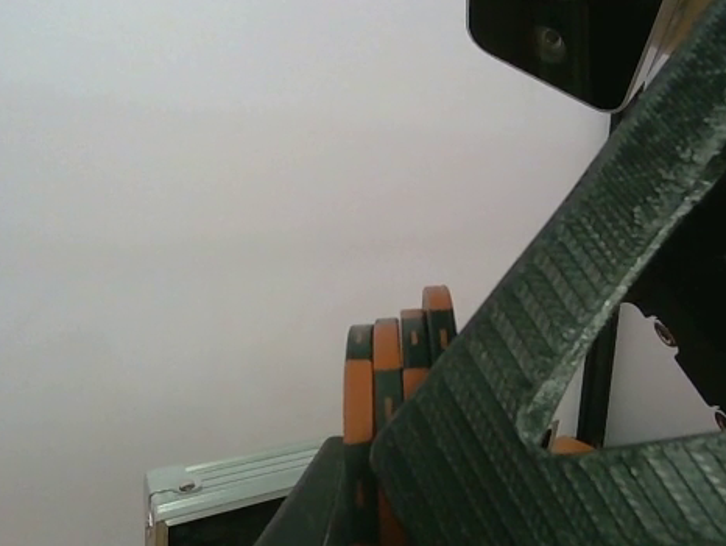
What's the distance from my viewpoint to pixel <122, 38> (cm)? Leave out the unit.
45.4
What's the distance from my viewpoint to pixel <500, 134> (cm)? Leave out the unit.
68.0
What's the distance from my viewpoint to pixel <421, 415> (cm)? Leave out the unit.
6.4
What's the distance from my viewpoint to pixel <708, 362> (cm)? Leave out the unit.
10.5
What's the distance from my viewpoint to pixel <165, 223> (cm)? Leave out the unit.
49.8
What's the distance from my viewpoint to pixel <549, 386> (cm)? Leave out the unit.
6.1
